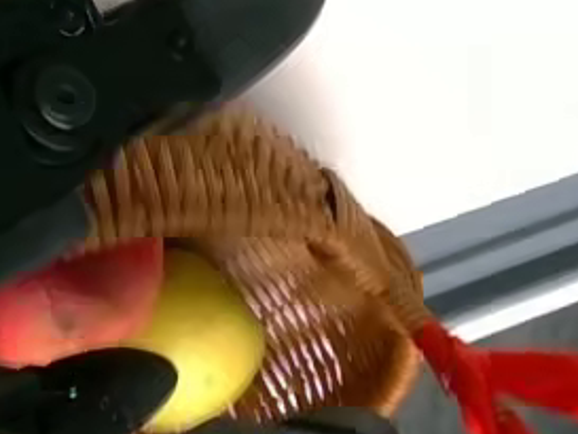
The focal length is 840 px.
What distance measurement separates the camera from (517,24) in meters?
0.333

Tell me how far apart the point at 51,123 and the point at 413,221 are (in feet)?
1.070

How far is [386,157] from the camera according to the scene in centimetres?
35.8

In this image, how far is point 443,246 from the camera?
0.427 m

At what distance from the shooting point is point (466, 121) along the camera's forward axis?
0.362m

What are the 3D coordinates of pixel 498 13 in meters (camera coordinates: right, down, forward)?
(0.078, -0.075, 0.324)

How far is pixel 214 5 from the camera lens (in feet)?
0.319

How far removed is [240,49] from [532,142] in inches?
12.44

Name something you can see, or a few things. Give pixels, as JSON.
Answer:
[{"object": "apple", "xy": [41, 318]}]

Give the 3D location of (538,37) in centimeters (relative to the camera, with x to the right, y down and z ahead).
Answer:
(9.8, -7.1, 34.3)

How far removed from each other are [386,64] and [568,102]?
0.351 ft

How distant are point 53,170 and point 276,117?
0.764 ft

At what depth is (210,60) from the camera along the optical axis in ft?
0.315

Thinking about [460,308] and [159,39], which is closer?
[159,39]

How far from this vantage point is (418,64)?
32.6 cm

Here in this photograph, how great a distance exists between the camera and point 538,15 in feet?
1.096
